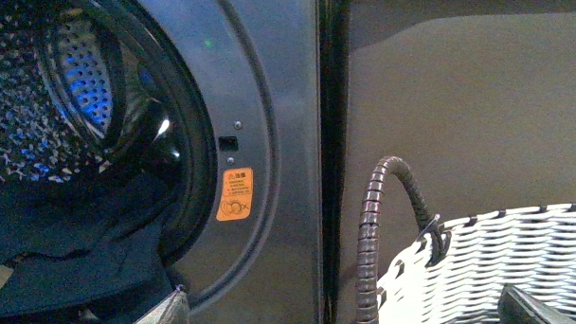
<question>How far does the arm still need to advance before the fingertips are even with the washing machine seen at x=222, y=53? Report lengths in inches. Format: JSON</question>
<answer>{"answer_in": 10.6}</answer>
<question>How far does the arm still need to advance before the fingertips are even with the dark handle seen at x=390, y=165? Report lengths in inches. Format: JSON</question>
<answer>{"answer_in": 5.5}</answer>
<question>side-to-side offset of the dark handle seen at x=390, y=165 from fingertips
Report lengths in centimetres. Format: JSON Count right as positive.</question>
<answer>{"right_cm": 4.5}</answer>
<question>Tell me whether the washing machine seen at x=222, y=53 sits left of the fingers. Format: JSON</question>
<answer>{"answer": true}</answer>
